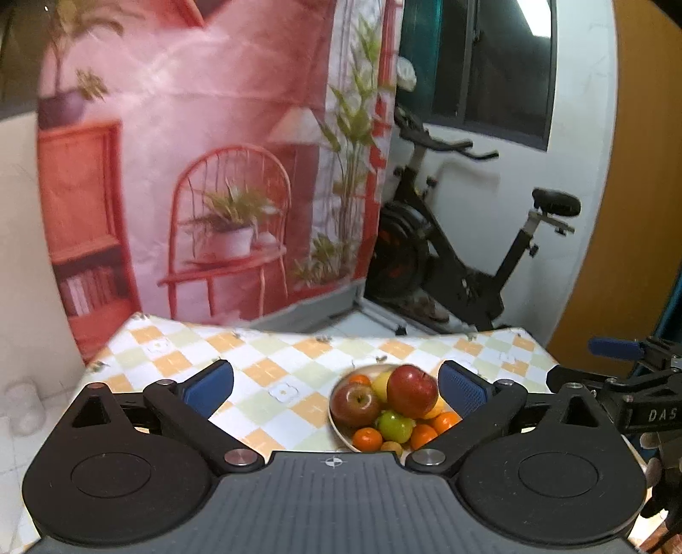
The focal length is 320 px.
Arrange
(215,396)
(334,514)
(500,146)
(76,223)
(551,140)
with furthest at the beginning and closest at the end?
(500,146) > (551,140) > (76,223) > (215,396) > (334,514)

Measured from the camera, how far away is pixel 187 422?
0.237 ft

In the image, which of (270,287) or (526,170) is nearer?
(270,287)

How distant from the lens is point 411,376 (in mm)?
367

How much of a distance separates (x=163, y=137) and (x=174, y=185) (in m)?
0.131

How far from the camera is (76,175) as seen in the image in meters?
0.497

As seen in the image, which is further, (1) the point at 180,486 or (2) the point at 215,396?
(2) the point at 215,396

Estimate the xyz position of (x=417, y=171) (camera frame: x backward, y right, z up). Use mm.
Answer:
(-1331, 375, 527)

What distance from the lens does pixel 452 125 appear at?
4.861ft

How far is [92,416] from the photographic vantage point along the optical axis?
0.072 meters

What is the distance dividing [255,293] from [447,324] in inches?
40.53

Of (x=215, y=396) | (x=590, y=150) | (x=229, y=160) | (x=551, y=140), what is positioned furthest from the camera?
(x=551, y=140)

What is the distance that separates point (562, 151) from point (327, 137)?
1.052 m

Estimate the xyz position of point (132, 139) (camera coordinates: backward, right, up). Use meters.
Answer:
(-0.567, -0.466, 0.344)

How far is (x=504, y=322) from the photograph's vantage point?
58.39 inches

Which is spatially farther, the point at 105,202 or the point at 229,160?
the point at 229,160

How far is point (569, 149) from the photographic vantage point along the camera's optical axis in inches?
40.47

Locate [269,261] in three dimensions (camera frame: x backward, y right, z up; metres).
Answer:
(-1.054, -0.217, 0.091)

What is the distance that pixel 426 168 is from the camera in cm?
155.9

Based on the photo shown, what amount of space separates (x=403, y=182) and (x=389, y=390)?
1195 millimetres

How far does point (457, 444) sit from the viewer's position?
0.212 ft

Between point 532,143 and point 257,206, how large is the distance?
1264mm

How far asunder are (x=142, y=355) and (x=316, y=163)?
0.826m
